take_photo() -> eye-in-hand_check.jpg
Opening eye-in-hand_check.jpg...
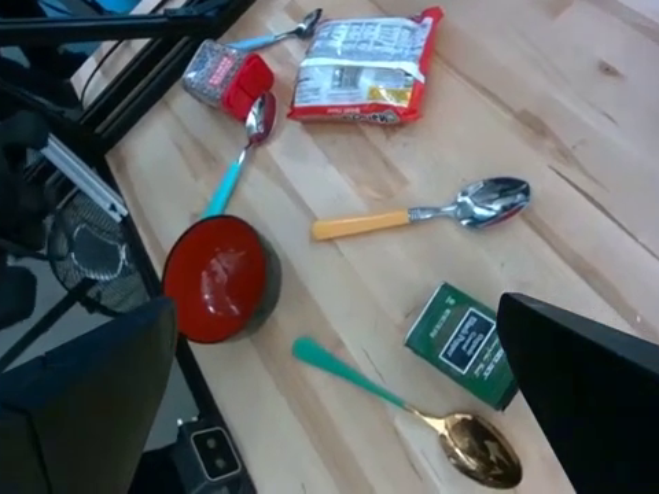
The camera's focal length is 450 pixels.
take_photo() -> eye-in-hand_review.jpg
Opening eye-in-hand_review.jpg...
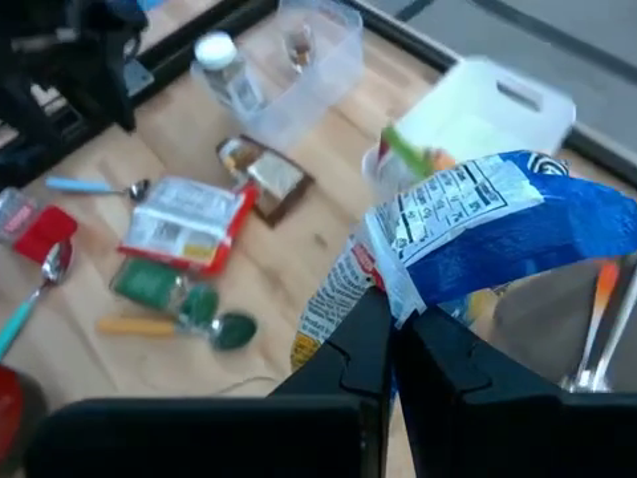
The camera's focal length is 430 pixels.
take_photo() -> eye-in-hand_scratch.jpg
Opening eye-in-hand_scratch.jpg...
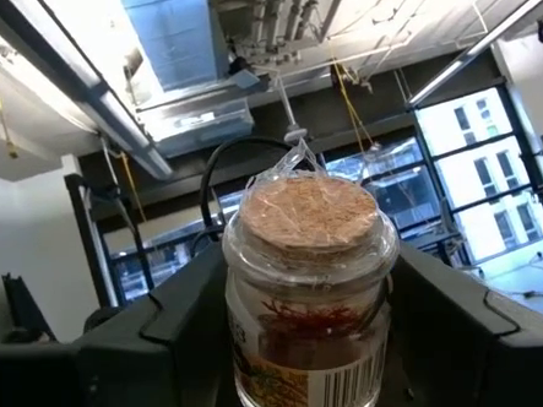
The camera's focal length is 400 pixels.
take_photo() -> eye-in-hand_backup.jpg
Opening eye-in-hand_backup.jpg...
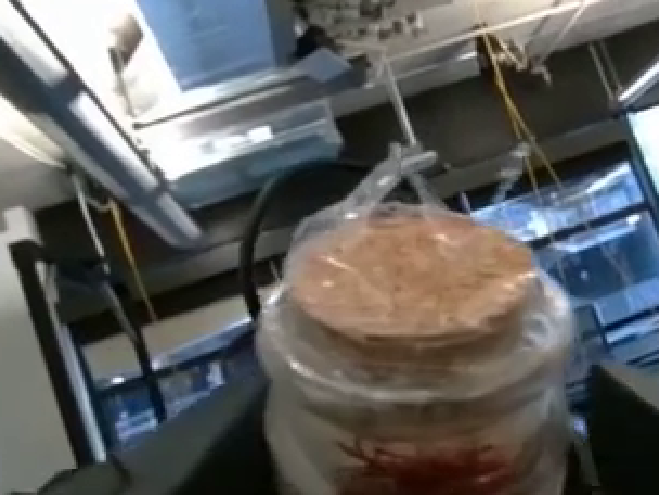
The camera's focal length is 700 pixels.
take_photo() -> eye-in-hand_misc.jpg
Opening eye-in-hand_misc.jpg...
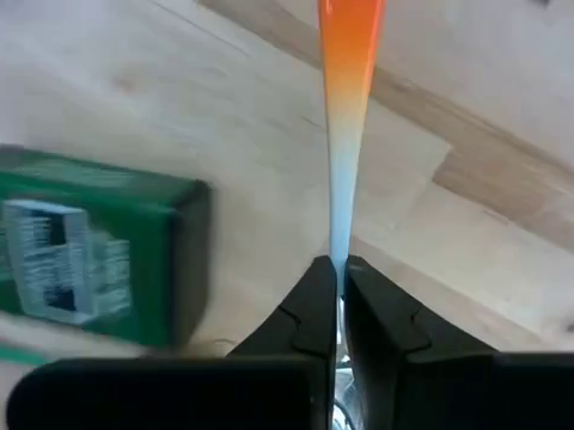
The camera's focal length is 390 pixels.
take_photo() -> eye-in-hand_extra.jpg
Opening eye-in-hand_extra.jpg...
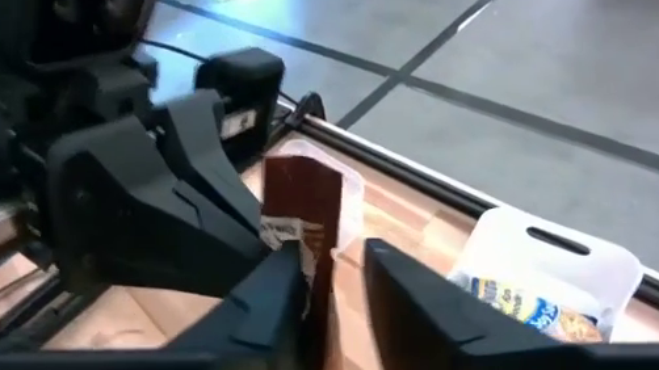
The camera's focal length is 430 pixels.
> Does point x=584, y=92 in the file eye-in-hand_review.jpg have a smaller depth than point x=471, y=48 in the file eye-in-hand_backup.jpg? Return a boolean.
true
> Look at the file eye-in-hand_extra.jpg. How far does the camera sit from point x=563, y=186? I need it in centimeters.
158.5cm
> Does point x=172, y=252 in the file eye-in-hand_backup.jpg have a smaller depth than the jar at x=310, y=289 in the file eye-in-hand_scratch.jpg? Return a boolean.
false
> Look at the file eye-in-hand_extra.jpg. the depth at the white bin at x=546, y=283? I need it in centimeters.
46.5cm
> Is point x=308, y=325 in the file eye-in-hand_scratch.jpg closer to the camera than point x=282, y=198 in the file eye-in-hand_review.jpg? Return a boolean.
true
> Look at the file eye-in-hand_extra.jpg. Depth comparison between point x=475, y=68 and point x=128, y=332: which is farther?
point x=475, y=68
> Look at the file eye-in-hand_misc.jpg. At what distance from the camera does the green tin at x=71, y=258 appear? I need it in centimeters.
13.0cm
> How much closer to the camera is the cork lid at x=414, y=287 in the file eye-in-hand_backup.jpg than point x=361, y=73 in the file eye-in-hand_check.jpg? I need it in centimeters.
32.3cm
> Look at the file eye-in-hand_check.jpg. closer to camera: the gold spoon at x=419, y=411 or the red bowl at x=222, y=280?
the gold spoon
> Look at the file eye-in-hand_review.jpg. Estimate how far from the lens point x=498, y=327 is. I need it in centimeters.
40.1cm
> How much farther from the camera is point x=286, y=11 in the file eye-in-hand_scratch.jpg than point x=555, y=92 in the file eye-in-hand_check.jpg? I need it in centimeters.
262.7cm
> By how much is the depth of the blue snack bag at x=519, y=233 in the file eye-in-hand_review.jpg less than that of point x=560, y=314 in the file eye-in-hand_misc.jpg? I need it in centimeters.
4.3cm
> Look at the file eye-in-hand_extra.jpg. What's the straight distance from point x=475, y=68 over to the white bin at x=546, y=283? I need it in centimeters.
184.5cm
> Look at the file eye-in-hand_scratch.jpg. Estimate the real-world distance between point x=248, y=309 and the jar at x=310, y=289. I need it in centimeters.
1.5cm
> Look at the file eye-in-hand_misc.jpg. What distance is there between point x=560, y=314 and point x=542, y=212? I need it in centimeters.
4.1cm
